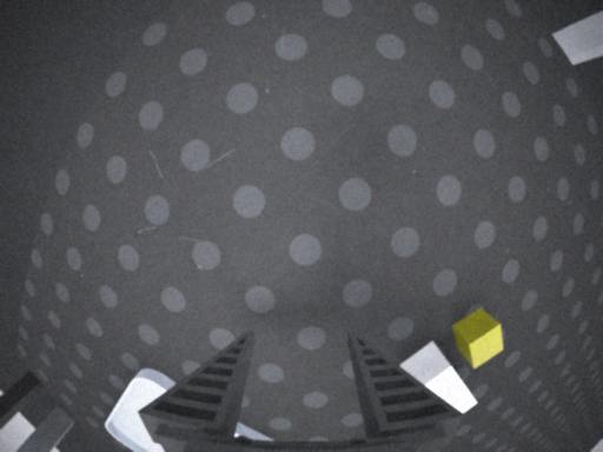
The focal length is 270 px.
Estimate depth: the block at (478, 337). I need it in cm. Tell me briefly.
Maybe 14.0 centimetres.

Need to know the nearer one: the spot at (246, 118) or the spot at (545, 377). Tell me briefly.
The spot at (246, 118), I think.

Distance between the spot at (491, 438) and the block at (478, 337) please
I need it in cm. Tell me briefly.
About 21.7 centimetres, straight-line.

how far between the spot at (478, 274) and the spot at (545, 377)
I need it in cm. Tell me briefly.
Somewhere around 19.8 centimetres.

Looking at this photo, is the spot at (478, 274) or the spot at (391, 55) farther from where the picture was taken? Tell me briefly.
I'd go with the spot at (478, 274).

